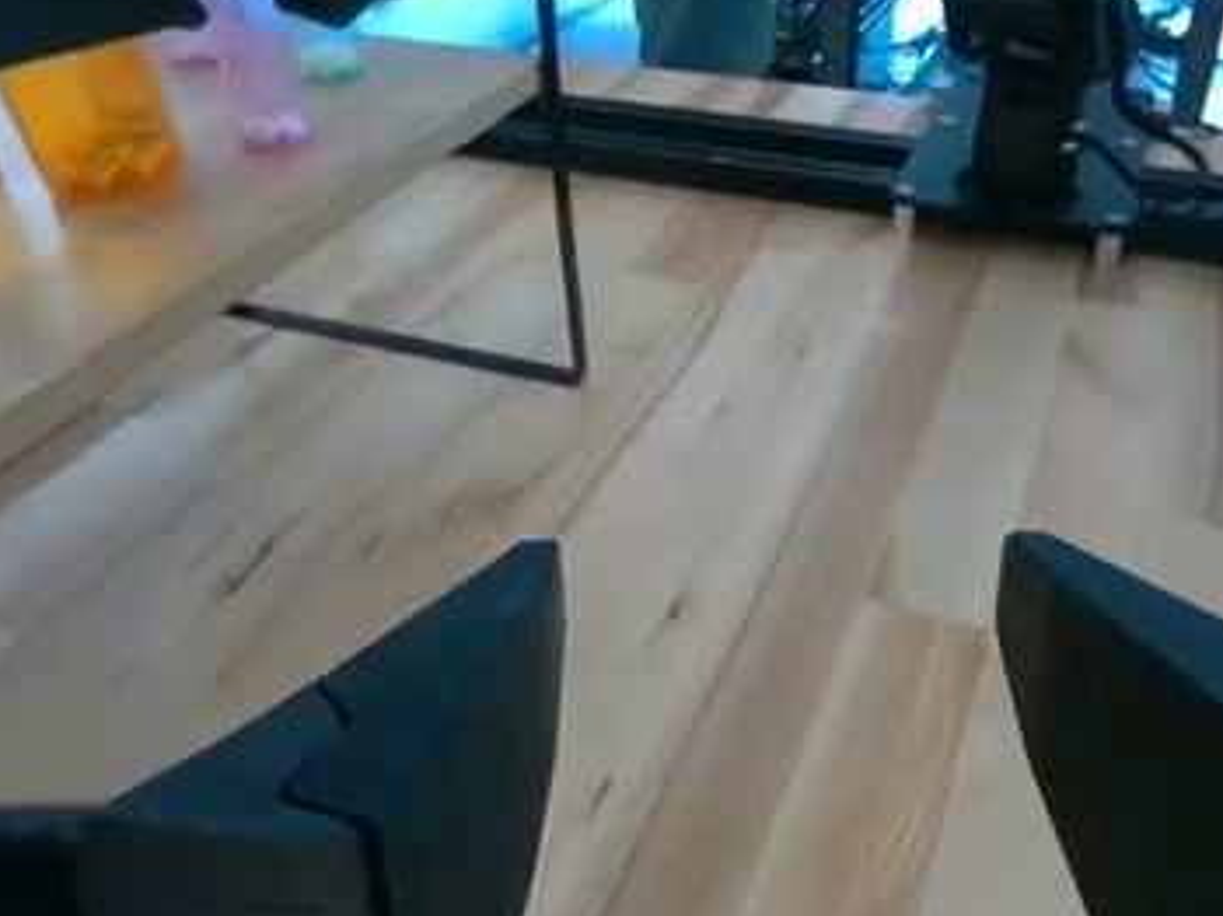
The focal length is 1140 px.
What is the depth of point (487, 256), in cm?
61.3
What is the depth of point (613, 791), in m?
0.330
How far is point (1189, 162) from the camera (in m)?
0.645
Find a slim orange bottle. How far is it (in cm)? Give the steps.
Pixel: (85, 103)
Edges: (29, 148), (161, 104)
Apparent size = sqrt((161 - 29)**2 + (148 - 104)**2) = 139 px
Physical size ~ 3.7 cm
Depth = focal length * physical size / apparent size = 1140 * 3.7 / 139 = 30.3 cm
